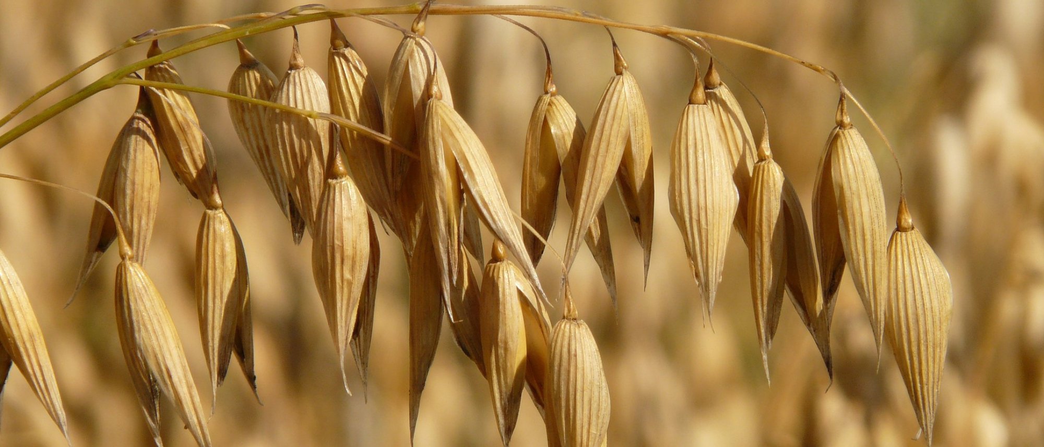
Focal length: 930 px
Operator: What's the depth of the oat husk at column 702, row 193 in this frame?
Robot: That's 8.7 cm.
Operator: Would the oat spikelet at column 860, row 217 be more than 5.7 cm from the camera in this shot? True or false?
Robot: true
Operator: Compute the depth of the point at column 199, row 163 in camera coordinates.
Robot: 9.0 cm from the camera.
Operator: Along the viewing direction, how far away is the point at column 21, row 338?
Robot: About 8.3 cm.
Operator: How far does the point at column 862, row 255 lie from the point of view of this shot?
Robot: Roughly 8.7 cm from the viewpoint.
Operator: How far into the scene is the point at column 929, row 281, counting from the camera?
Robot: Roughly 8.7 cm from the viewpoint.
